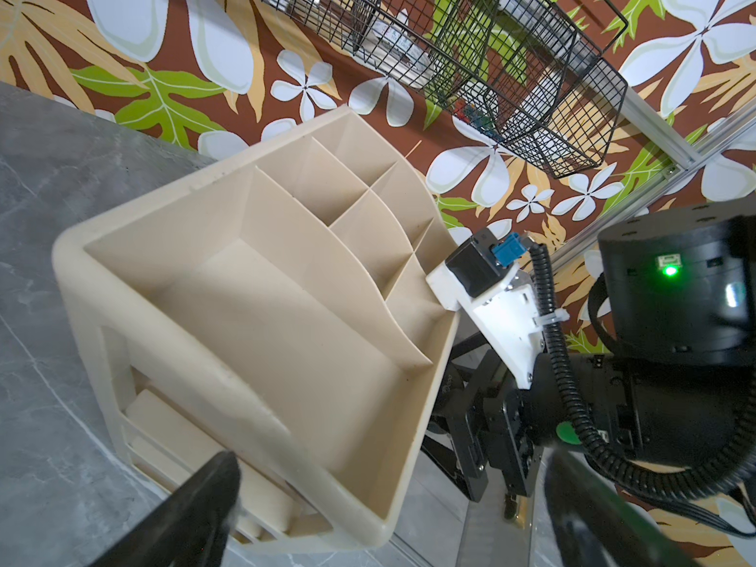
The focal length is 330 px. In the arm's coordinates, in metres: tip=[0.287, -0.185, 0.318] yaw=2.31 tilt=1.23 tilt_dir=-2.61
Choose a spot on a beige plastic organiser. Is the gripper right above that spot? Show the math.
Beige plastic organiser: pixel (264, 329)
Where the gripper would land: (327, 498)
Gap right in the image ≈ -0.036 m
Gap up in the image ≈ 0.075 m
Image right, in the arm's axes = (cos(yaw), sin(yaw)) = (cos(2.31), sin(2.31)) = (-0.674, 0.739)
Image up, in the arm's axes = (-sin(yaw), cos(yaw)) = (-0.739, -0.674)
Move = gap right × image right + gap up × image up = -0.036 × (-0.674, 0.739) + 0.075 × (-0.739, -0.674) = (-0.031, -0.077) m
Goal = tip + move = (0.287, -0.185) + (-0.031, -0.077) = (0.256, -0.262) m
Length of the move = √((-0.031)² + (-0.077)²) = 0.083 m
Lined up (within 0.02 m)? 0.083 ≥ 0.02, so no
